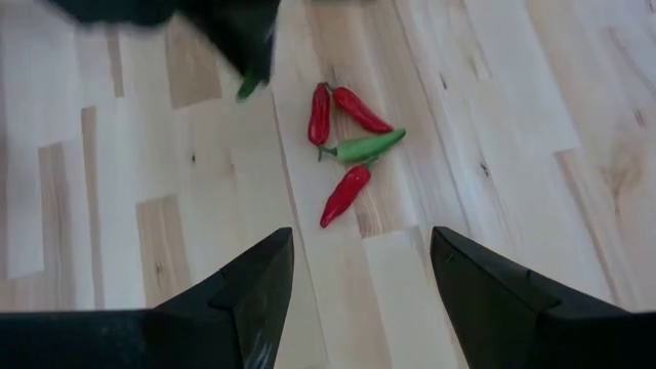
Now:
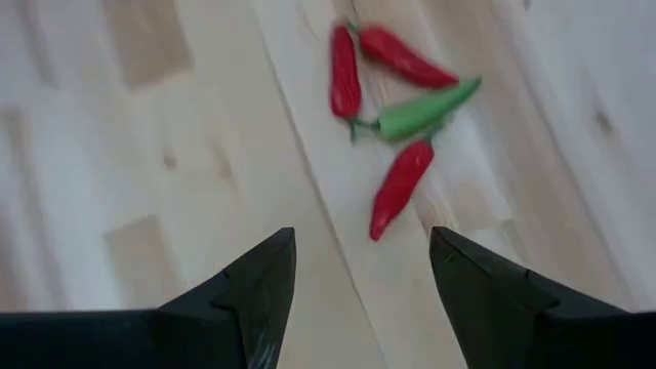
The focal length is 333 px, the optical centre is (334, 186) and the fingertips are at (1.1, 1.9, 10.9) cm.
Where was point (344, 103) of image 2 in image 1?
[317, 134]
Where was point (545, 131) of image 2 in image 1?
[447, 170]
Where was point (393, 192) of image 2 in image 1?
[340, 197]
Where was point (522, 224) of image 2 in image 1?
[424, 230]
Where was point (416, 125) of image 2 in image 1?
[361, 155]
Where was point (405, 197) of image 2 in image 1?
[348, 202]
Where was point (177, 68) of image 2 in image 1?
[209, 96]
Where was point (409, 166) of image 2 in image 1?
[352, 181]
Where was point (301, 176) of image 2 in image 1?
[281, 179]
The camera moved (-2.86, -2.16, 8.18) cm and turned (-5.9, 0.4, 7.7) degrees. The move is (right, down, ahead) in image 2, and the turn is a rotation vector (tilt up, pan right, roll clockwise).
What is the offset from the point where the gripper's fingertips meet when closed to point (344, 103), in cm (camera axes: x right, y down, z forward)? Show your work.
Match in image 1: (317, 134)
Lens distortion: small
With the camera's turn undone = (317, 134) rotated by (5.9, -0.4, -7.7) degrees = (305, 101)
Parallax in x = 305 − 344 = -39 px
Pixels from centre = 305 − 334 = -29 px
Depth = (focal length × move right − pixels from centre × move ahead) ÷ parallax = (333 × (-2.86) − (-29) × 8.18) ÷ (-39) = (-952.38 − (-237.22)) ÷ (-39) = -715.16 ÷ (-39) = 18.3 cm
Right of the camera = (x − centre x) × depth ÷ focal length = (344 − 334) × 18.3 ÷ 333 = 0.5 cm
Down from the camera = (y − centre y) × depth ÷ focal length = (103 − 186) × 18.3 ÷ 333 = -4.6 cm
Offset = (right, down, depth) − fingertips = (0.5, -4.6, 18.3) − (1.1, 1.9, 10.9) = (-0.6, -6.5, 7.4) cm
If I closed now, would that point be between the fingertips? no
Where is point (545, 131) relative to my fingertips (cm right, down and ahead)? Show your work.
Match in image 1: (447, 170)
Lens distortion: small
With the camera's turn undone = (447, 170) rotated by (5.9, -0.4, -7.7) degrees = (440, 120)
Parallax in x = 440 − 545 = -105 px
Pixels from centre = 440 − 334 = 106 px
Depth = (focal length × move right − pixels from centre × move ahead) ÷ parallax = (333 × (-2.86) − 106 × 8.18) ÷ (-105) = (-952.38 − 867.08) ÷ (-105) = -1819.46 ÷ (-105) = 17.3 cm
Right of the camera = (x − centre x) × depth ÷ focal length = (545 − 334) × 17.3 ÷ 333 = 11.0 cm
Down from the camera = (y − centre y) × depth ÷ focal length = (131 − 186) × 17.3 ÷ 333 = -2.9 cm
Offset = (right, down, depth) − fingertips = (11.0, -2.9, 17.3) − (1.1, 1.9, 10.9) = (9.9, -4.8, 6.4) cm
If I closed now, would that point be between the fingertips? no
